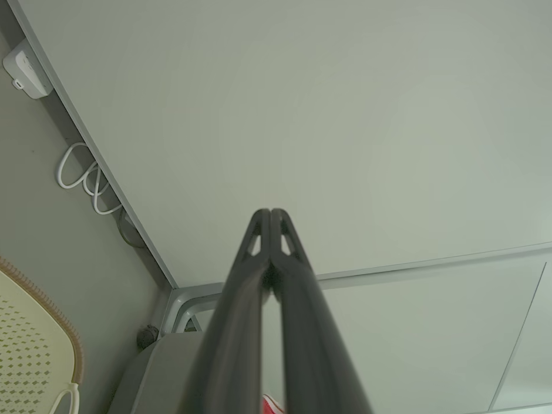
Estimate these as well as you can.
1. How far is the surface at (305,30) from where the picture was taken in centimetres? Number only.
52
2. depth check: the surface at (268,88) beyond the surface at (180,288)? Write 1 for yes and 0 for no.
0
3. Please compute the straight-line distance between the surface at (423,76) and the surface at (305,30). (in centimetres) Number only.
26
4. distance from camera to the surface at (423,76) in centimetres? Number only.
57
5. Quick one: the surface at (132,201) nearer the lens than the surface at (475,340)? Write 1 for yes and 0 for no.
1
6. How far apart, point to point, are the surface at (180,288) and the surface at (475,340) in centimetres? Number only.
112
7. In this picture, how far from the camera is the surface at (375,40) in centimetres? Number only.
53
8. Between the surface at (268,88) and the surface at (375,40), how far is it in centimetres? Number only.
23
